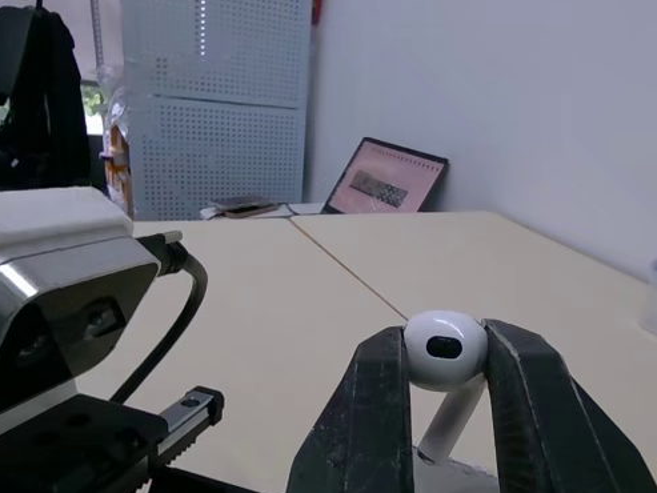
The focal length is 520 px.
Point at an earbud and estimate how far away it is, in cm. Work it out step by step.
Pixel: (447, 343)
Edges: (445, 311), (445, 391)
Size in the image = 391 - 311 = 80 px
True size: about 1.5 cm
Distance = focal length * true size / size in the image = 520 * 1.5 / 80 = 9.8 cm
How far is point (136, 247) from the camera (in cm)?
12.4
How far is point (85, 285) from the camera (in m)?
0.11
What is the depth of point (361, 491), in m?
0.06
